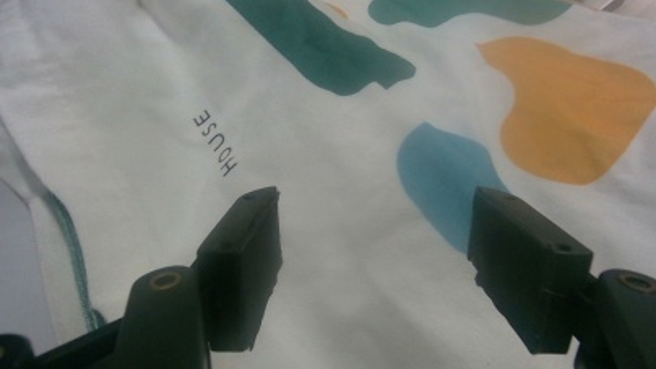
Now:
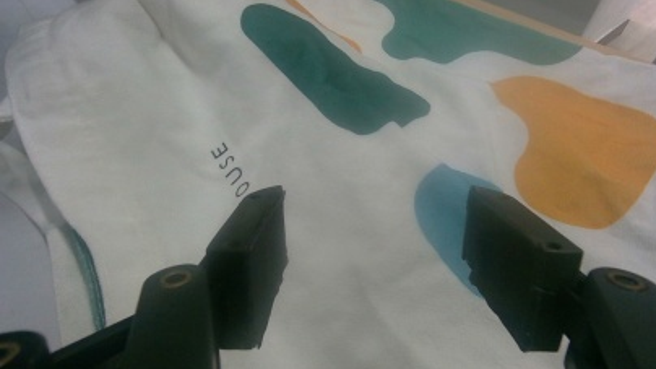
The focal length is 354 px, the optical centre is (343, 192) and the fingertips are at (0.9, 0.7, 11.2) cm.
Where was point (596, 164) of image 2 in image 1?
[583, 121]
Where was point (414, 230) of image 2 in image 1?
[397, 187]
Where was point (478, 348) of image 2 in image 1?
[460, 302]
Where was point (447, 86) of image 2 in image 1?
[433, 49]
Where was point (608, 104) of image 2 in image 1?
[596, 62]
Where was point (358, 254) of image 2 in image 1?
[340, 213]
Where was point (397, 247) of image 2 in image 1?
[379, 206]
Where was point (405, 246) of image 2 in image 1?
[387, 204]
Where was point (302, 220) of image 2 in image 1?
[284, 181]
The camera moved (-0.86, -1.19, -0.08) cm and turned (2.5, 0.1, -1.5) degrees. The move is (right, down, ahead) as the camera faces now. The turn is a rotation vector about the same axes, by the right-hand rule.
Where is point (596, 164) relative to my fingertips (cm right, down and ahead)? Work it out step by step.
Match in image 1: (583, 121)
Lens distortion: small
Without the rotation = (583, 121) rotated by (-2.5, -0.1, 1.5) degrees = (582, 143)
Disparity in y = 143 - 164 = -21 px
Pixels from centre = 143 - 192 = -49 px
Depth = (focal length * move down - pixels from centre * move ahead) / disparity = (354 * (-1.19) - (-49) * (-0.08)) / (-21) = (-421.26 - 3.92) / (-21) = -425.18 / (-21) = 20.2 cm
Right of the camera ~ 14.6 cm
Down from the camera ~ -1.6 cm
From the fingertips = (right, down, depth) - fingertips = (14.6, -1.6, 20.2) - (0.9, 0.7, 11.2) = (13.7, -2.3, 9.0) cm
Between the fingers? no
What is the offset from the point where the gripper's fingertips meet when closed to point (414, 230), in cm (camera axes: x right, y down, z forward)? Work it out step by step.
Match in image 1: (397, 187)
Lens distortion: small
Without the rotation = (397, 187) rotated by (-2.5, -0.1, 1.5) degrees = (396, 204)
Disparity in y = 204 - 230 = -26 px
Pixels from centre = 204 - 192 = 12 px
Depth = (focal length * move down - pixels from centre * move ahead) / disparity = (354 * (-1.19) - 12 * (-0.08)) / (-26) = (-421.26 - (-0.96)) / (-26) = -420.3 / (-26) = 16.2 cm
Right of the camera = (x - centre x) * depth / focal length = (414 - 343) * 16.2 / 354 = 3.2 cm
Down from the camera = (y - centre y) * depth / focal length = (230 - 192) * 16.2 / 354 = 1.7 cm
From the fingertips = (right, down, depth) - fingertips = (3.2, 1.7, 16.2) - (0.9, 0.7, 11.2) = (2.3, 1.0, 5.0) cm
Between the fingers? no
